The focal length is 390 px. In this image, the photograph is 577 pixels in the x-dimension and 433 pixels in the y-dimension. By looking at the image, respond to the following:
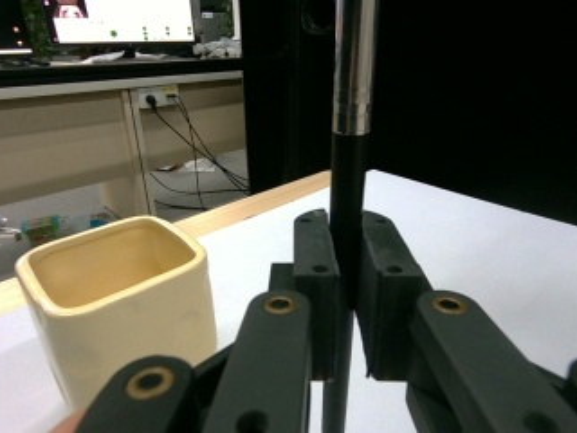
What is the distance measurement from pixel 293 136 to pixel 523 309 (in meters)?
1.239

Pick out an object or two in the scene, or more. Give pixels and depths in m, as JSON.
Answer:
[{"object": "thin black rod", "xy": [345, 192], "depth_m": 0.091}]

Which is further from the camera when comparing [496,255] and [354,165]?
[496,255]

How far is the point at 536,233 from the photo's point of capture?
18.19 inches

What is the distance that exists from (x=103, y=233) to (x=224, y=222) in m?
0.294

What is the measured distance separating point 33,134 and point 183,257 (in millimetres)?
1438

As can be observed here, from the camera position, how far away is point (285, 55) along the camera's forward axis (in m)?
1.378

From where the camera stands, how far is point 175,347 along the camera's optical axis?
0.213m

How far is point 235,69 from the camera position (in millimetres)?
1298

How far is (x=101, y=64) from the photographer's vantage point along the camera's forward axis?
3.521 feet

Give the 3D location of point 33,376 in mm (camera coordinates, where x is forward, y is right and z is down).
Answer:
(288, -183, 115)

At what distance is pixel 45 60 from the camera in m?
1.658

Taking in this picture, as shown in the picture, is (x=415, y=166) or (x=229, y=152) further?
(x=229, y=152)

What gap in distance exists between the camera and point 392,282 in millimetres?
77

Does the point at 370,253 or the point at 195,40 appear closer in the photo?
the point at 370,253

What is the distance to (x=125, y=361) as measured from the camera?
0.637ft

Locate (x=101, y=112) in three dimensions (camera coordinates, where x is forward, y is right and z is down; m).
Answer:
(1.501, -0.698, -0.390)

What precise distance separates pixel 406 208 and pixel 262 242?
211 mm
